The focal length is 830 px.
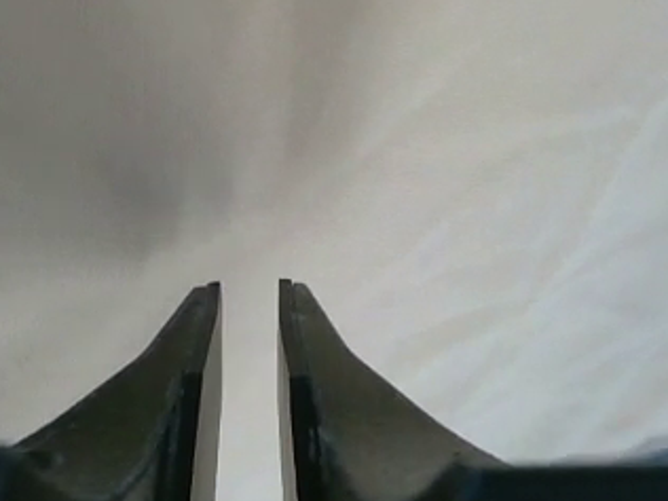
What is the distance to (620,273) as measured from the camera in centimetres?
25.0

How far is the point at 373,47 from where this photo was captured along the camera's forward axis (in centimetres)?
14.9

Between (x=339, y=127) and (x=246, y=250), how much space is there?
0.03 m

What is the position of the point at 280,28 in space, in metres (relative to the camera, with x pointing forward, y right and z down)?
(0.137, -0.009, -0.037)

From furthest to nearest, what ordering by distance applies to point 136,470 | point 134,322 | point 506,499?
point 134,322, point 136,470, point 506,499

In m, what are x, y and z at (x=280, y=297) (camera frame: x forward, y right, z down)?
(0.161, -0.011, 0.009)

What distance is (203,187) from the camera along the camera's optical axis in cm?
15.3

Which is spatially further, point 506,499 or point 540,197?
point 540,197

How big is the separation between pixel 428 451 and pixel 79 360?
0.352 feet

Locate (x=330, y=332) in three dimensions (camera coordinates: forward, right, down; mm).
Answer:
(121, -1, 12)

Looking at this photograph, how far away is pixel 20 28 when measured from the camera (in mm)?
115

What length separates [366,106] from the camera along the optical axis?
0.16 metres

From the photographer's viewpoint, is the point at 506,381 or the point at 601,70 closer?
the point at 601,70

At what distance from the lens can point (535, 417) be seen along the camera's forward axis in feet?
0.95

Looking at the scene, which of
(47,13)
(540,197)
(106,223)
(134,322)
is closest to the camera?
(47,13)

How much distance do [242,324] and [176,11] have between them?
0.262 ft

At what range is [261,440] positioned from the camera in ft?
0.73

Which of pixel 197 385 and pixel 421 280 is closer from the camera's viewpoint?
pixel 197 385

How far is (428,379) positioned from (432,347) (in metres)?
0.01

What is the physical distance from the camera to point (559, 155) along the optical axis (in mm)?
197

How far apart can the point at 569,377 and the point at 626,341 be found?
0.074 feet

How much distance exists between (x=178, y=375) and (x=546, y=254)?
0.14 m

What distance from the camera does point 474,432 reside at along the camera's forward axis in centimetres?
27.7
